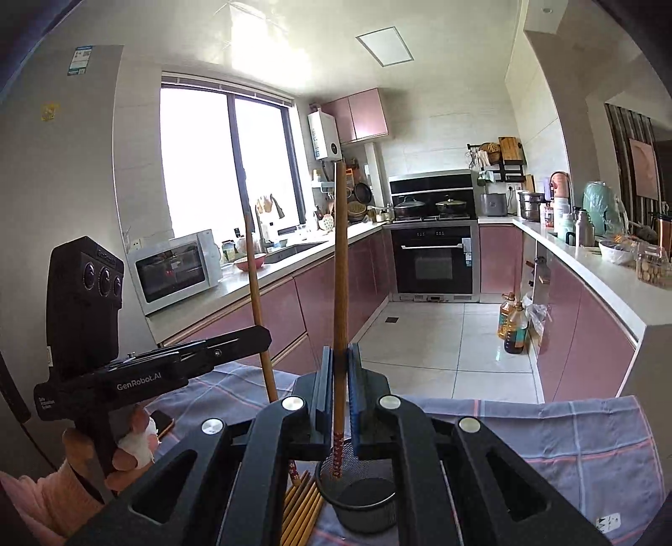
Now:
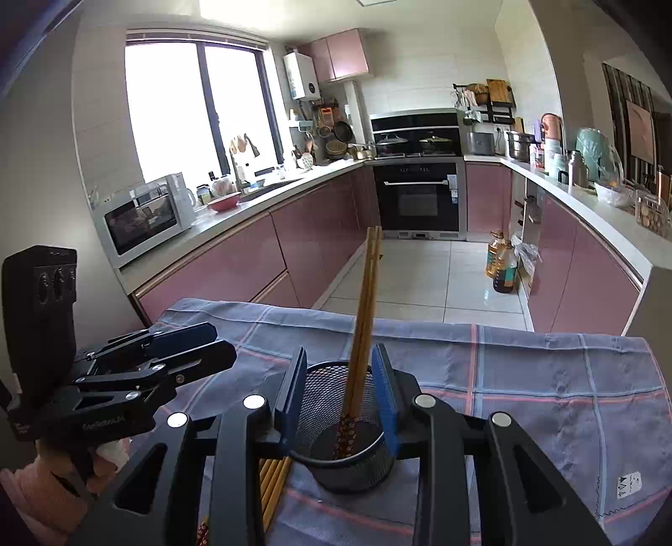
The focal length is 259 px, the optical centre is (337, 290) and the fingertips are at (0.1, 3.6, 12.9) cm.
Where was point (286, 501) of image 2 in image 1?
[315, 538]
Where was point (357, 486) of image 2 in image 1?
[373, 527]
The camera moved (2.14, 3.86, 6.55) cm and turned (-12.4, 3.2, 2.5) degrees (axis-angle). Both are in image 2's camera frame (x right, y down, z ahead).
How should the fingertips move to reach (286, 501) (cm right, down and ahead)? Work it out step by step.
In image 1: (315, 538)
Lens distortion: too large to triangulate
Depth ~ 17.7 cm
Right of the camera ~ -4.7 cm
Down from the camera ~ 19.5 cm
From the fingertips = (right, down, depth) - fingertips = (-4.7, 19.5, 17.7) - (0.1, 3.6, 12.9) = (-4.8, 15.9, 4.8) cm
Between the fingers? no
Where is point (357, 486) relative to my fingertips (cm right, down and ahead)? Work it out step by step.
In image 1: (373, 527)
Lens distortion: too large to triangulate
Depth ~ 17.1 cm
Right of the camera ~ 1.7 cm
Down from the camera ~ 16.5 cm
From the fingertips = (right, down, depth) - fingertips = (1.7, 16.5, 17.1) - (0.1, 3.6, 12.9) = (1.6, 12.9, 4.2) cm
Between the fingers? no
